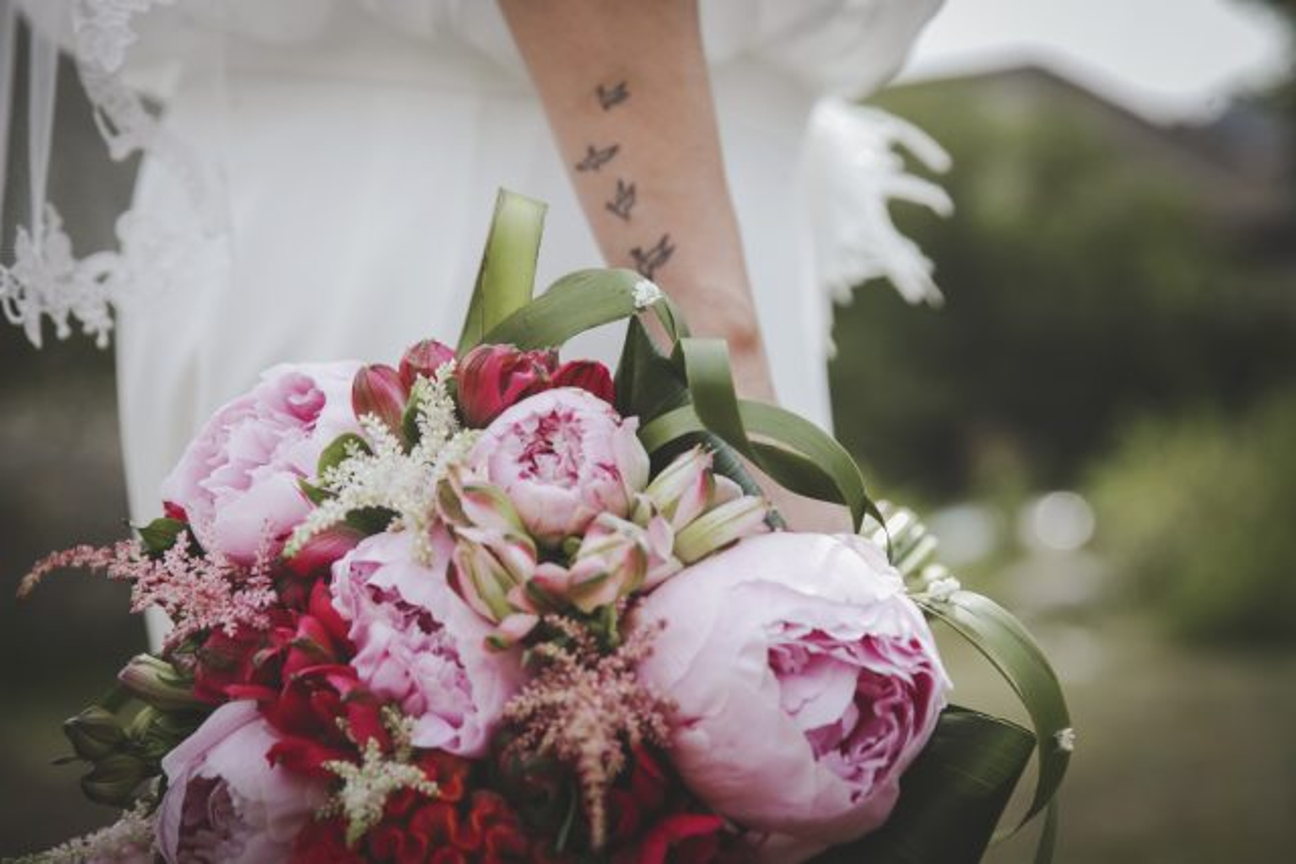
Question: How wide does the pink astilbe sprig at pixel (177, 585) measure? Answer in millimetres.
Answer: ~40 millimetres.

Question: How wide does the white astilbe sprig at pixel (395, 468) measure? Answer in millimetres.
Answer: ~41 millimetres.

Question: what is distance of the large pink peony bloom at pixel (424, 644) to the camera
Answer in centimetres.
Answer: ~62.0 centimetres.

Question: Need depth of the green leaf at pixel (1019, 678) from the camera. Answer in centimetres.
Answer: ~66.3 centimetres.

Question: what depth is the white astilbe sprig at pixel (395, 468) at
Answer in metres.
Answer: ~0.634 metres.

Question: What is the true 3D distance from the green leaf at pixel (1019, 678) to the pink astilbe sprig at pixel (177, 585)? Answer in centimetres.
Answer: ~29.9 centimetres.

